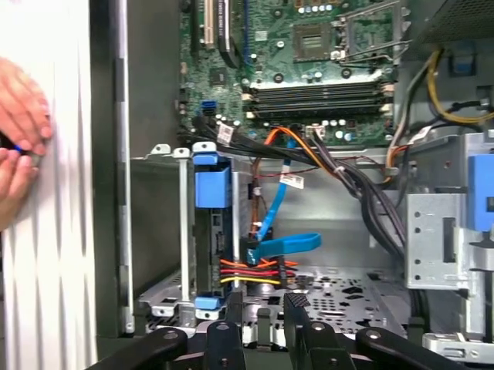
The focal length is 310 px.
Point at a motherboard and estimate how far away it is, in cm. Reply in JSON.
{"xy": [306, 65], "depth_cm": 34.8}
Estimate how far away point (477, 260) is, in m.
0.188
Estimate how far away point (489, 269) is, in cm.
18.3
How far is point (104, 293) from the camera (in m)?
0.224
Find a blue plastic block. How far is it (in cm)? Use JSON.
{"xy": [481, 165], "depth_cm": 17.9}
